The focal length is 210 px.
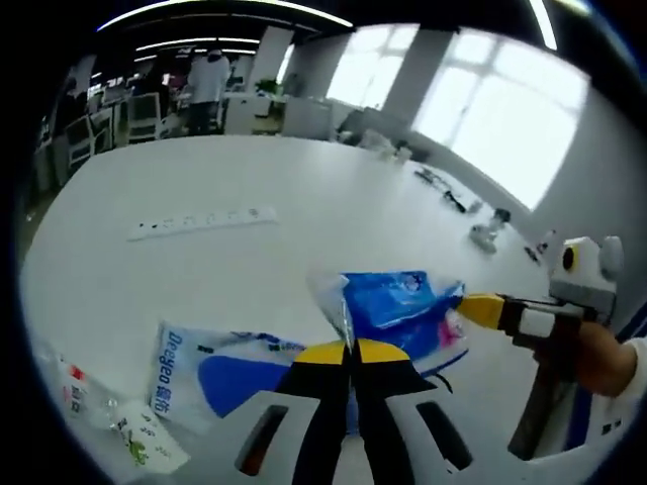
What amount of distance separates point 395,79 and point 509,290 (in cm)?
297.3

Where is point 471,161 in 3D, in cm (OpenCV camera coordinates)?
(134.2, -92.8, 183.6)

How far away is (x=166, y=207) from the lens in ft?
1.008

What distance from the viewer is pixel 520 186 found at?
1485mm

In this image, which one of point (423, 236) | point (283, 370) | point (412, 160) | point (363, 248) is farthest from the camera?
point (412, 160)

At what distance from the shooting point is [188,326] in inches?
7.51

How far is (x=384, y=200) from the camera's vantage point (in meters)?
0.618

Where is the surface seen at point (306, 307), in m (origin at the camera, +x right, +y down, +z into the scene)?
(-0.049, 0.077, 0.275)

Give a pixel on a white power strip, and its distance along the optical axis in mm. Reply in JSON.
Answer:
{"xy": [201, 219], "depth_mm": 321}

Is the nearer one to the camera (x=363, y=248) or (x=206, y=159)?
(x=363, y=248)

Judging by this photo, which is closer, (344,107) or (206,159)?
(206,159)

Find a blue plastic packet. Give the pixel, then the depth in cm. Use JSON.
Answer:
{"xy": [395, 303], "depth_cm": 14.7}

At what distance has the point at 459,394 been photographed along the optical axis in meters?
0.227

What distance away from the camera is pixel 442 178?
4.114ft

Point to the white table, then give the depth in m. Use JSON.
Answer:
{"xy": [303, 182], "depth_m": 0.542}

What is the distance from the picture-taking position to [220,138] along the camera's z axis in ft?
2.098

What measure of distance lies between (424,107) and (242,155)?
2416mm

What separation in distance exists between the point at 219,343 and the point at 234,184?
14.63 inches

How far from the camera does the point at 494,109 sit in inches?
56.15

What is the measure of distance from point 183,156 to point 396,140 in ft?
7.158
